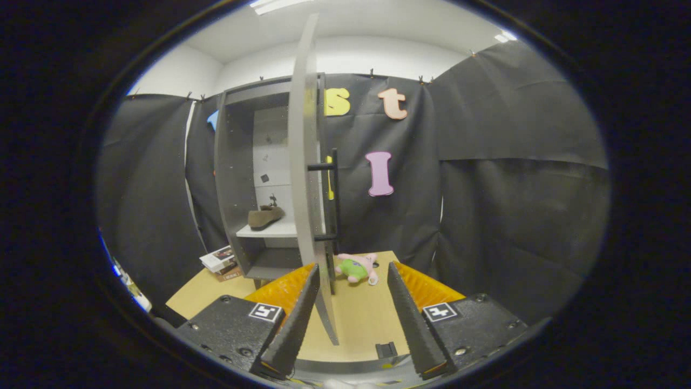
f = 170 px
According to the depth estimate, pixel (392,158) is 99.3 centimetres from the camera.
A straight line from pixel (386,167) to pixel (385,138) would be 20.6 centimetres long.
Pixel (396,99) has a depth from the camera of 92.1 centimetres.
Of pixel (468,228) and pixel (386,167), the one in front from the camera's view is pixel (468,228).
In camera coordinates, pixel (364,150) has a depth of 99.3 centimetres.
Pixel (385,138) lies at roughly 98.2 centimetres from the camera.
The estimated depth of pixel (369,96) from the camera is 93.3 centimetres.
